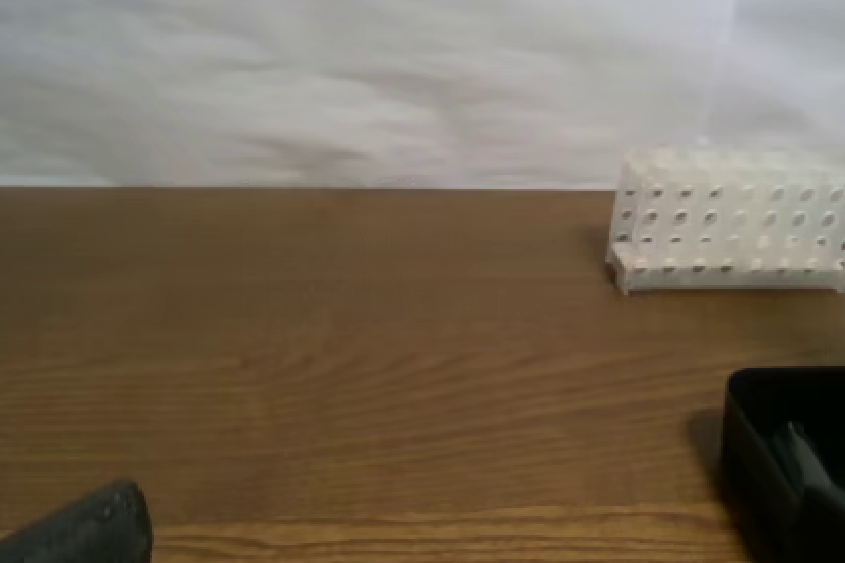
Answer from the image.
Which direction and how far sideways to align the fingertips with the tray near (785,472)? In mm, please.
Right: 127 mm.
camera to the tray near (785,472) distance pls
In mm, please.
281 mm.
